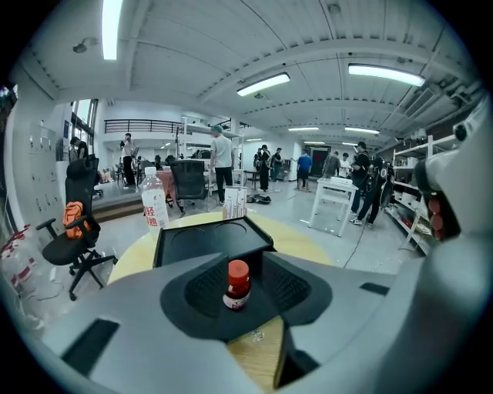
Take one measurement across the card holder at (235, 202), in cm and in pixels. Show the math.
Physical size ≈ 8.8 cm
Edge pixels: (224, 203), (246, 203)
Size in the image = 246 - 224 = 22 px
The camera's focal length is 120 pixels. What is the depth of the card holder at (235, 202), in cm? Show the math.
Depth = focal length * physical size / size in the image = 120 * 8.8 / 22 = 48.0 cm
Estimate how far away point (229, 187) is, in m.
0.47
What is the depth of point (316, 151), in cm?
508.5
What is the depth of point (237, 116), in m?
3.69
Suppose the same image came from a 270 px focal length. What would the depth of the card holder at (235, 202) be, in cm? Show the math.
Depth = focal length * physical size / size in the image = 270 * 8.8 / 22 = 108.0 cm
